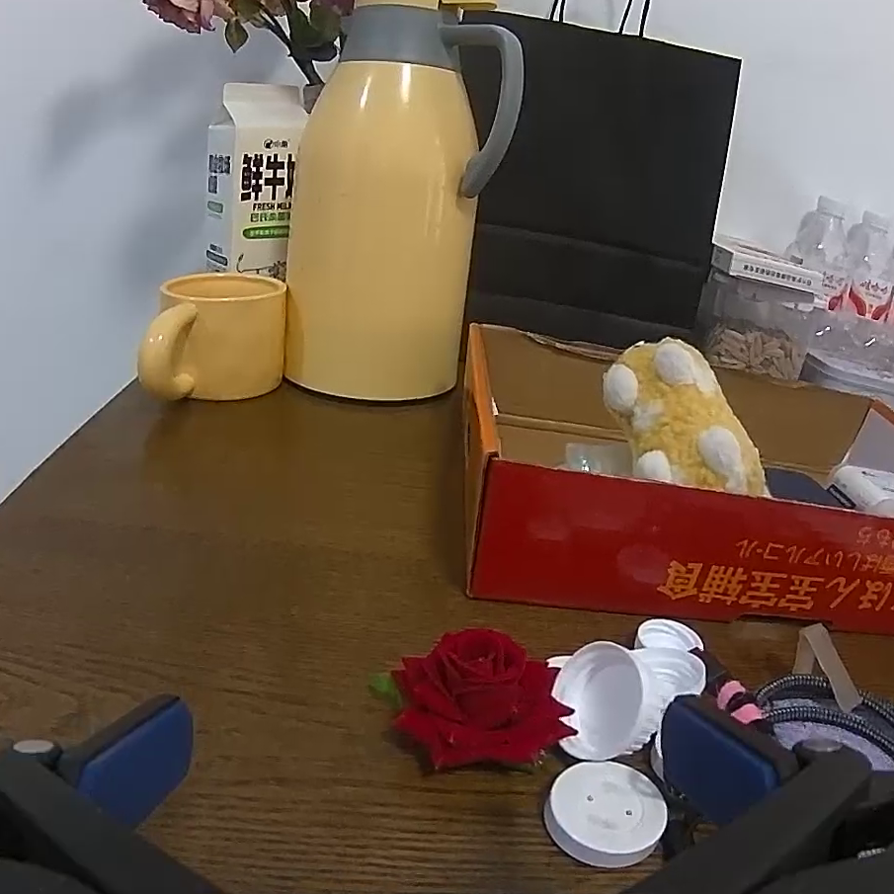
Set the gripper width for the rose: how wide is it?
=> 5.1 cm
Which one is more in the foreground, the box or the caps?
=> the caps
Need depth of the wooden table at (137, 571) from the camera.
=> 32.6 cm
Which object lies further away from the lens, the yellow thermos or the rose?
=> the yellow thermos
